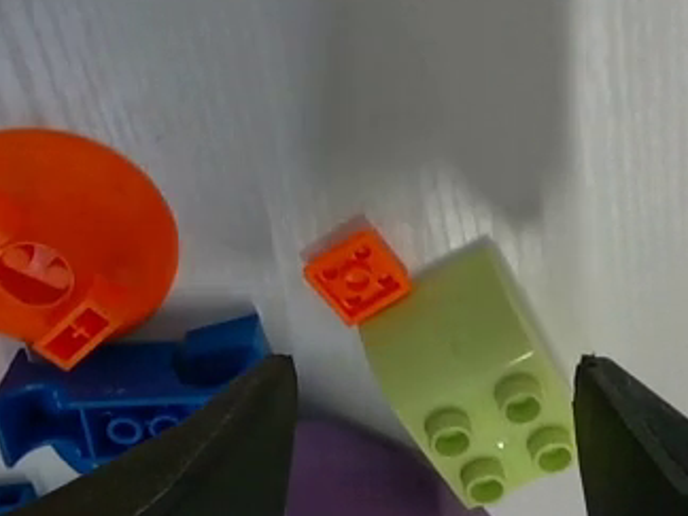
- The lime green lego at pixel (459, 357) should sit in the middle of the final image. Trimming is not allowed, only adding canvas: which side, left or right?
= right
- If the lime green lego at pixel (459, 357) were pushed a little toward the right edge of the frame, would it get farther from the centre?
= yes
